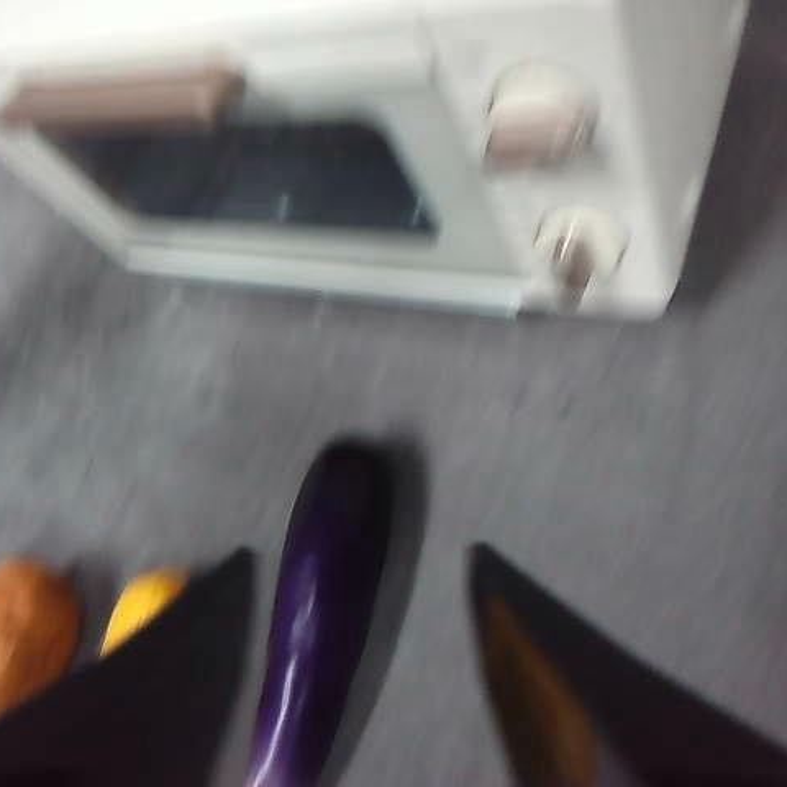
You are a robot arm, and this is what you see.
State the distance between the gripper fingertips and the eggplant seen at (317, 633).
212 millimeters

